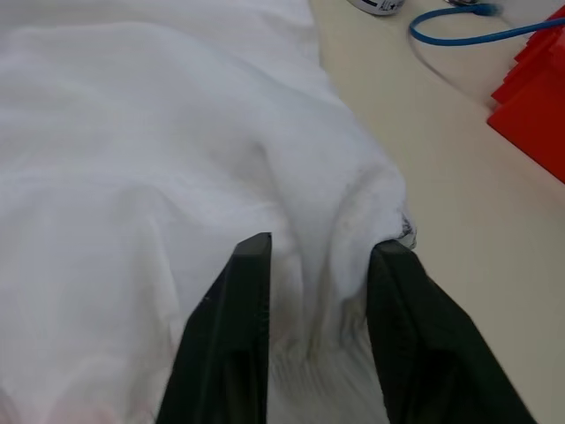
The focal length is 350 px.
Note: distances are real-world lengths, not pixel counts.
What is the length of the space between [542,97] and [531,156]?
58 mm

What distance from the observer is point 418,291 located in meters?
0.068

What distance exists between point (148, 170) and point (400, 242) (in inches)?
3.94

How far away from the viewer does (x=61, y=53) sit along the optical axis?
169 millimetres

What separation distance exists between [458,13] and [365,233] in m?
0.429

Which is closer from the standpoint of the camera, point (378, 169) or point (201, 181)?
point (378, 169)

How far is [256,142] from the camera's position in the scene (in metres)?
0.121

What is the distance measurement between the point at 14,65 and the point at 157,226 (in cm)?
12.1

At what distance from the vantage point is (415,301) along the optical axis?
6.6 cm

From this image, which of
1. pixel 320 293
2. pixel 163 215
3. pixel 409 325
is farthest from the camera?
pixel 163 215

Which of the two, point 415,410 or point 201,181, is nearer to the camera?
point 415,410

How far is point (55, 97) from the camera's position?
158 mm

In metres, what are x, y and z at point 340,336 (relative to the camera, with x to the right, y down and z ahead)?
(0.017, 0.034, 0.095)

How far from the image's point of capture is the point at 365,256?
8.1 cm

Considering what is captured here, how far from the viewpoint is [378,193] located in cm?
8.8

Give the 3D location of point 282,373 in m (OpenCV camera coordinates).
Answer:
(0.001, 0.048, 0.102)

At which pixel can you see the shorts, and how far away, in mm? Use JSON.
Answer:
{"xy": [327, 230], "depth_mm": 86}

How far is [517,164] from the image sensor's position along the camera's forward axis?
0.297 meters
